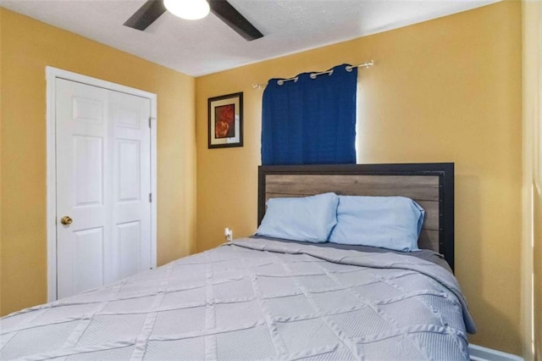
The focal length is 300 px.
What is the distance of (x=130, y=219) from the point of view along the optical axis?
113 inches

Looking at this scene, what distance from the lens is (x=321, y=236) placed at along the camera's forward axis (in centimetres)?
220

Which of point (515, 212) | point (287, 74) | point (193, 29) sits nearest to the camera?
point (515, 212)

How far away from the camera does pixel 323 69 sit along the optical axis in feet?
8.77

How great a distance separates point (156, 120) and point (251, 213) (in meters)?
1.35

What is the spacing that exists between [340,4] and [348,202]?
1.38m

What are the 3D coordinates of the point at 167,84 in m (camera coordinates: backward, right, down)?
(-3.20, -1.10, -1.02)

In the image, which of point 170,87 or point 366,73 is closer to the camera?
point 366,73

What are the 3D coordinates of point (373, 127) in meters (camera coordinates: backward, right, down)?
(-2.45, 0.84, -0.43)

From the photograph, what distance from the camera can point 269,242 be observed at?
2.08m

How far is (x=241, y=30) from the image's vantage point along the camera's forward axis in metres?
1.89

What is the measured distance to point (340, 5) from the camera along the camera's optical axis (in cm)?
203

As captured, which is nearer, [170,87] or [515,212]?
[515,212]

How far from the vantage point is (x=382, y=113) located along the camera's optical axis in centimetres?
241

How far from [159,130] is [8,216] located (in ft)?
4.78

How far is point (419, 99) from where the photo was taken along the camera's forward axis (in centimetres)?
226

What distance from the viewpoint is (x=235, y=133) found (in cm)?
321

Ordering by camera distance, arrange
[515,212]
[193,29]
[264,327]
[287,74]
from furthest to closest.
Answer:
[287,74], [193,29], [515,212], [264,327]

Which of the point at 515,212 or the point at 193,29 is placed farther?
the point at 193,29

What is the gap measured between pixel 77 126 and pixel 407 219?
261 cm

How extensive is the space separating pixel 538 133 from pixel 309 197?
1.43 m

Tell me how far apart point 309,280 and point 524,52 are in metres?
1.92

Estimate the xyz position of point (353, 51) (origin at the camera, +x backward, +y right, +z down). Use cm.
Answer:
(-253, 69, -108)
